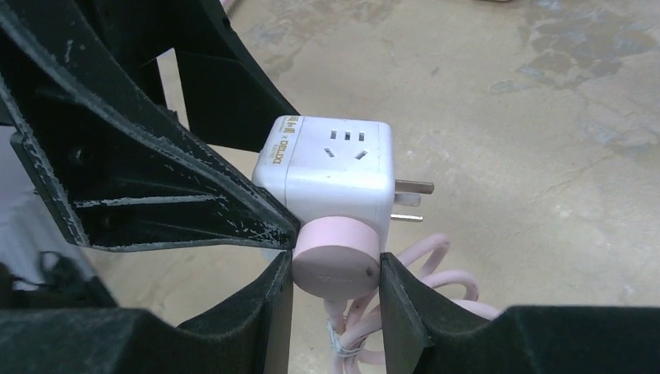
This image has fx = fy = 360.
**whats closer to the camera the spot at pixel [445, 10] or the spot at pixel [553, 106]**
the spot at pixel [553, 106]

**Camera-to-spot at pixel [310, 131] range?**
16.4 cm

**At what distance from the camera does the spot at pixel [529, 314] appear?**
3.6 cm

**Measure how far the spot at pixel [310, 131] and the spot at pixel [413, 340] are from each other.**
11.0 cm

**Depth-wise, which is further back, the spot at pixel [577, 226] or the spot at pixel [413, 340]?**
the spot at pixel [577, 226]

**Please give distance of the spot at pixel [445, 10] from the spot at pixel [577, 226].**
23.7 cm

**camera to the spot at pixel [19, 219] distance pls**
56.1 cm

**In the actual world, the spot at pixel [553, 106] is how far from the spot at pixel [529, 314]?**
28.3 cm

